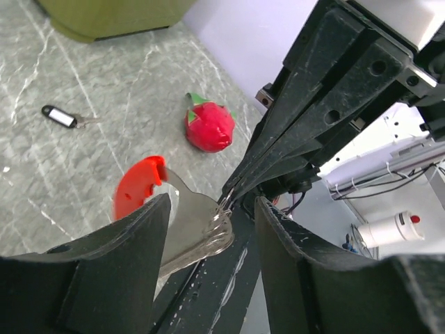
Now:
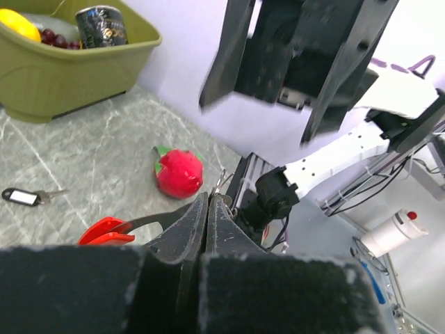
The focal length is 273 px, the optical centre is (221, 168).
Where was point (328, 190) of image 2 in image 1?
[341, 175]
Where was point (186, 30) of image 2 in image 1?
out of view
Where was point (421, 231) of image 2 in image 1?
[418, 235]
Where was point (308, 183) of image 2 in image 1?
[330, 167]
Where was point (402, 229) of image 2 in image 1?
[401, 230]
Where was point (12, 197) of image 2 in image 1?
[51, 114]
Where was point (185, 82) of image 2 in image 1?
[230, 30]
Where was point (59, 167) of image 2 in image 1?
[96, 93]
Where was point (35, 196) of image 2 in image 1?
[72, 119]
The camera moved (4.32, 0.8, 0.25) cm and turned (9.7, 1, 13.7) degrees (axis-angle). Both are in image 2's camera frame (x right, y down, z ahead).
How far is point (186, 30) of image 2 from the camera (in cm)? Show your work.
Same point in image 1: out of view, so can't triangulate
Depth ≈ 73.0 cm
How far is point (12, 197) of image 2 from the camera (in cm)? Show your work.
Same point in image 1: (51, 114)
Lens distortion: small
With the camera's turn undone = (51, 114) rotated by (-9.7, -1, -13.7) degrees = (43, 202)
Parallax in x = 43 - 12 = 31 px
Pixels from centre = 43 - 221 = -178 px
Depth = (focal length · move right - pixels from centre · move ahead) / parallax = (273 · 4.32 - (-178) · 0.25) / 31 = (1179.36 - (-44.5)) / 31 = 1223.86 / 31 = 39.5 cm
